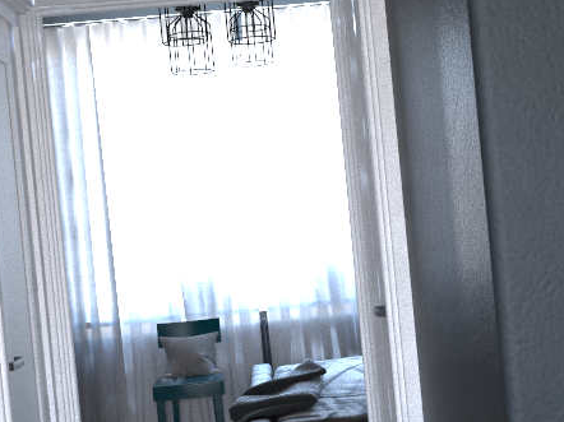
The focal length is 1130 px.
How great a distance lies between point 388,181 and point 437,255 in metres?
0.53

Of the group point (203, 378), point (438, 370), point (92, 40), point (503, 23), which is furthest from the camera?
point (92, 40)

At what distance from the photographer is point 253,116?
7445mm

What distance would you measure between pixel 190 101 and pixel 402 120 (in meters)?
4.78

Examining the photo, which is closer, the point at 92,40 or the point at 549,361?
the point at 549,361

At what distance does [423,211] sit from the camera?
2.51m

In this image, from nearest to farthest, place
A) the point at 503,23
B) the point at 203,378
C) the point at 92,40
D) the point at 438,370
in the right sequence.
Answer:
the point at 503,23, the point at 438,370, the point at 203,378, the point at 92,40

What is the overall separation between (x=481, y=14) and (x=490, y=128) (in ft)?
0.58

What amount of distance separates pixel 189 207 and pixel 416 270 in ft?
15.8

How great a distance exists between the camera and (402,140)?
109 inches

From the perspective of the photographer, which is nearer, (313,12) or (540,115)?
(540,115)

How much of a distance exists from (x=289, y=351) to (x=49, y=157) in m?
3.84

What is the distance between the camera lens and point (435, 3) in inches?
81.9

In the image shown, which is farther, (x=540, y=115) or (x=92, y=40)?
(x=92, y=40)

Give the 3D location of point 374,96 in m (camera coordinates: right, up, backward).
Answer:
(0.24, 0.29, -2.87)

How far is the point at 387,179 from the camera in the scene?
2.86 metres

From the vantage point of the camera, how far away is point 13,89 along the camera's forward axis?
3646 millimetres

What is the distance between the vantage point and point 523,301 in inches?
69.3

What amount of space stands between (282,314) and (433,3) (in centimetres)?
541

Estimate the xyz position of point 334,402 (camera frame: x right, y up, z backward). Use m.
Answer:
(0.23, -0.84, -4.97)

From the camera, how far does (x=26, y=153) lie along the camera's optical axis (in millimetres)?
3730

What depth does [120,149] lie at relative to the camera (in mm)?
7389

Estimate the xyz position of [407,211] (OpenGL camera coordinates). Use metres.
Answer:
(0.31, 0.00, -2.78)
